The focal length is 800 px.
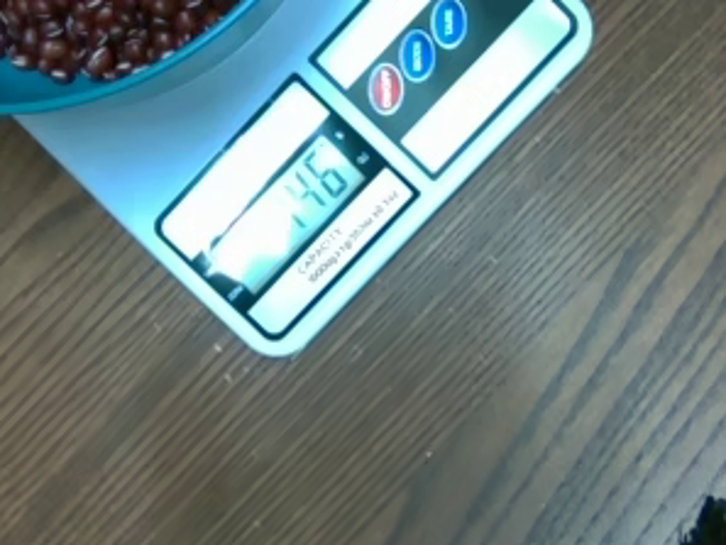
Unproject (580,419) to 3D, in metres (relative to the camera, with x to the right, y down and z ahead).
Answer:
(0.071, 0.048, 0.266)

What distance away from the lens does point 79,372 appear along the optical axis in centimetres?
27.3

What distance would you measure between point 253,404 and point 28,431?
0.267 feet

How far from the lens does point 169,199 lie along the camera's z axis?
254mm

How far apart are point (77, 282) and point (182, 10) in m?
0.10

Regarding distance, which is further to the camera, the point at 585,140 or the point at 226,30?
the point at 585,140

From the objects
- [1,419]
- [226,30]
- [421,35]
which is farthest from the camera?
[1,419]

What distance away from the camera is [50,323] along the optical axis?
27.3 centimetres

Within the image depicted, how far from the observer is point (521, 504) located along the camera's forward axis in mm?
266

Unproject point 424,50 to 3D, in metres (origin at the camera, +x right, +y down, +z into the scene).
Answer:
(0.019, -0.070, 0.253)

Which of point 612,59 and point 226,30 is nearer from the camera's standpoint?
point 226,30

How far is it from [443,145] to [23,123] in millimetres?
137

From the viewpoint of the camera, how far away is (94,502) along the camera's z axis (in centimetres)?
27.1

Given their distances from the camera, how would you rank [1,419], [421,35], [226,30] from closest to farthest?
[226,30], [421,35], [1,419]

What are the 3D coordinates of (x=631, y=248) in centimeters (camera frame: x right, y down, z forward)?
(8.8, -0.8, 26.7)

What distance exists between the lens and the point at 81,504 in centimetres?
27.1

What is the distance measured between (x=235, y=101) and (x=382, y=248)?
2.61 inches

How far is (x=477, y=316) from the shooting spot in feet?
0.88

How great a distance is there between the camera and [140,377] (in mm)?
272

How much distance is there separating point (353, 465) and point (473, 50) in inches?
5.57

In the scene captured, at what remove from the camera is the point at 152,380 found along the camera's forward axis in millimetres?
272

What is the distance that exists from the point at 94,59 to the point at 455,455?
0.17 m
